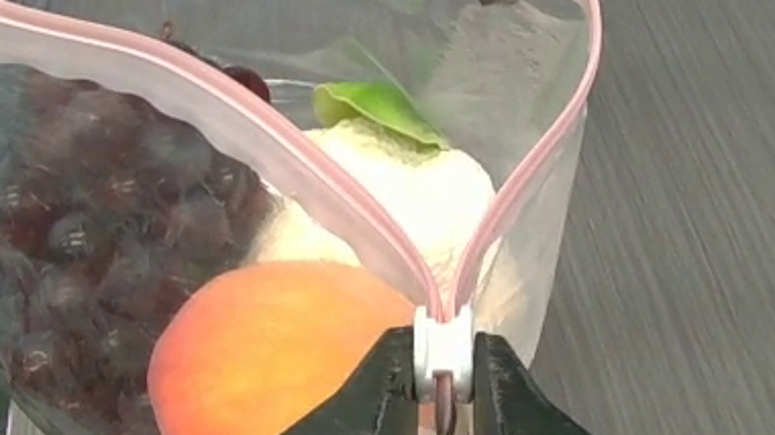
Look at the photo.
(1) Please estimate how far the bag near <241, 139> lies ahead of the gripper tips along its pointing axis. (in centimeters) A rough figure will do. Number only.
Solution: 3
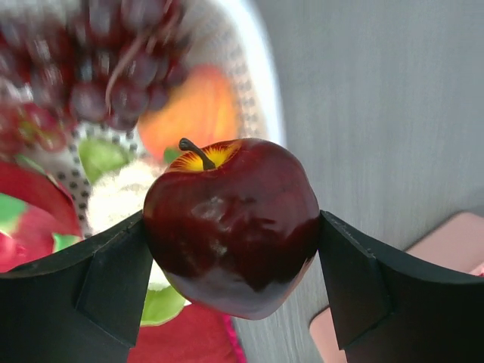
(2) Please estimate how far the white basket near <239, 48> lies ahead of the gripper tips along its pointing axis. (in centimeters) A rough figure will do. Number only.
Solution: 10
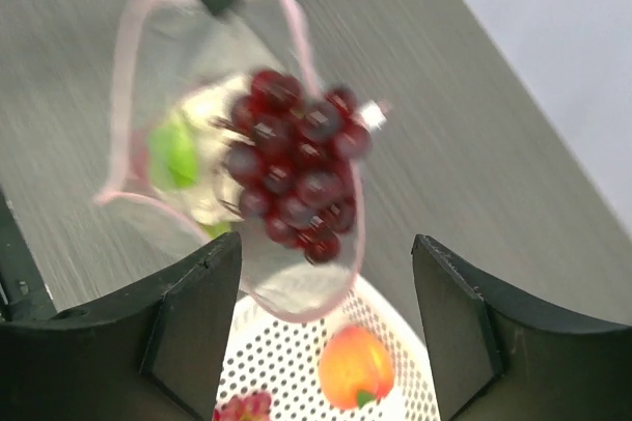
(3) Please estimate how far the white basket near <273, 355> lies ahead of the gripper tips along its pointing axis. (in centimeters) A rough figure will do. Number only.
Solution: 6
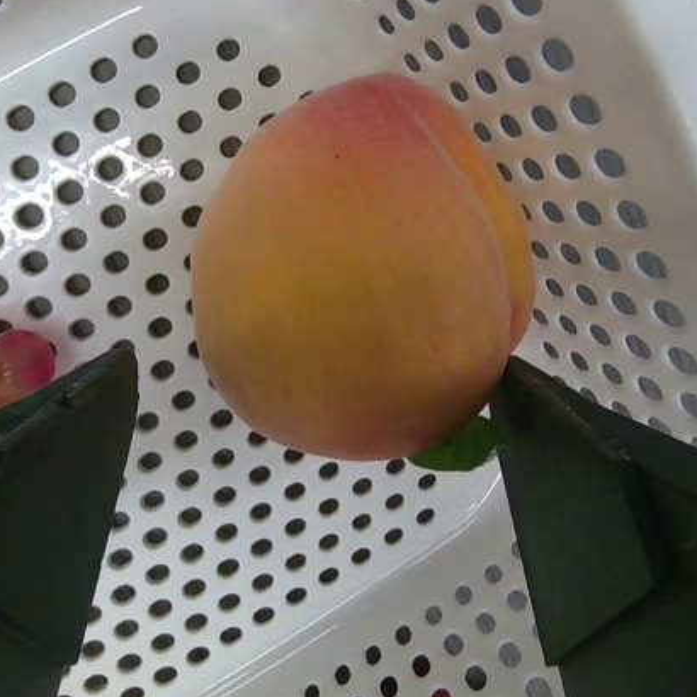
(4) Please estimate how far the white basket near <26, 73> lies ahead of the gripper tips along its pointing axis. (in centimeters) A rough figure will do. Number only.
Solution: 6
